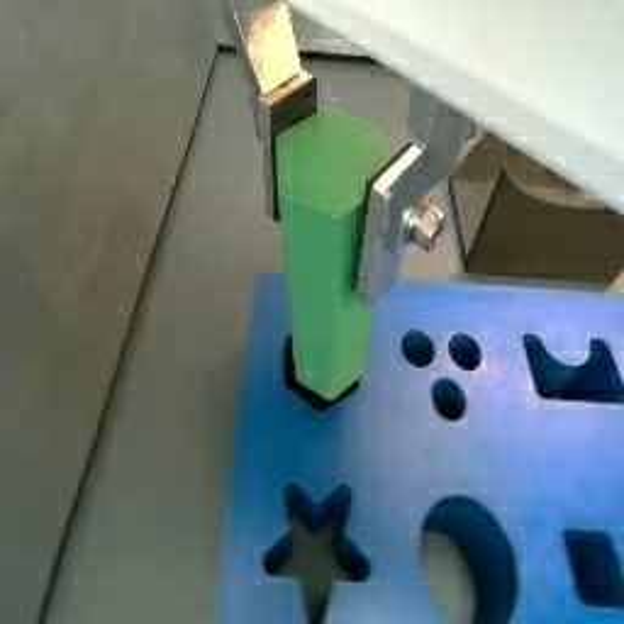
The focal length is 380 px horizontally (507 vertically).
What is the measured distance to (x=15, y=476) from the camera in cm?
19.4

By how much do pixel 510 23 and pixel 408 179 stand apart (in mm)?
48

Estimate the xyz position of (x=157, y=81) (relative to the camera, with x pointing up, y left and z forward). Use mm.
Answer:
(153, 129, 331)

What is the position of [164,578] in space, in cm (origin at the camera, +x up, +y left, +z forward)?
(-10.8, 7.6, 20.6)

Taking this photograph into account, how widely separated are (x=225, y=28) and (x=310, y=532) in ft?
1.488

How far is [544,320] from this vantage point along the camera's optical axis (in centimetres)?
22.6

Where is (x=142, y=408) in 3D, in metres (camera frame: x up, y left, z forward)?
(-0.046, 0.106, 0.250)

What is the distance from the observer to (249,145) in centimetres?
37.3

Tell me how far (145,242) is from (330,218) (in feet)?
0.725

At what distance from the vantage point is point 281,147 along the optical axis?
0.443 ft

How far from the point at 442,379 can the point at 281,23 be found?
0.153 m

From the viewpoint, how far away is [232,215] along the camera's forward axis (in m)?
0.329

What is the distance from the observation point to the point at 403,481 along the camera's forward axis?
0.597 feet

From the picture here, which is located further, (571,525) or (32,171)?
(32,171)

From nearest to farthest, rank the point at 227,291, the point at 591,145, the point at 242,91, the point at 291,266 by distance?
1. the point at 591,145
2. the point at 291,266
3. the point at 227,291
4. the point at 242,91

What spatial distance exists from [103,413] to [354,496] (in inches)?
6.69

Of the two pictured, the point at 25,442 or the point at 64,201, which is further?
the point at 64,201

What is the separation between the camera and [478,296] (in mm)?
233

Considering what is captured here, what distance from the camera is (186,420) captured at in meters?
0.246

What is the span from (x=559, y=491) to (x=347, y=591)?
0.358ft

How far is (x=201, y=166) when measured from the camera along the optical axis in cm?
35.7

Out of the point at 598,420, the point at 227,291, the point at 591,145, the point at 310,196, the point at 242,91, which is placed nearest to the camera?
the point at 591,145
